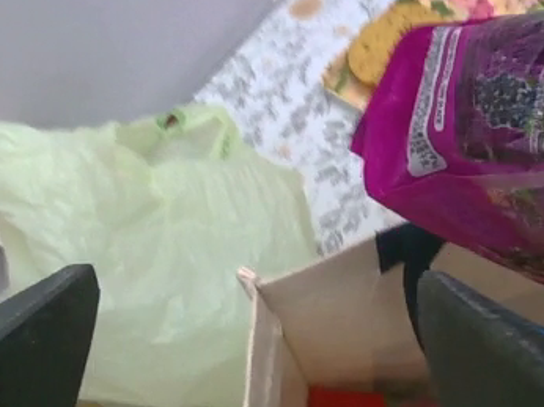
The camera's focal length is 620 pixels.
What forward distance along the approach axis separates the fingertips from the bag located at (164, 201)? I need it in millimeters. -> 176 millimeters
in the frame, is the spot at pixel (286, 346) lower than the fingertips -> yes
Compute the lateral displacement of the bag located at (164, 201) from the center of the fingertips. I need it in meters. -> 0.062 meters left
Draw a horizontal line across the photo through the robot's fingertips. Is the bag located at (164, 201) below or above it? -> above
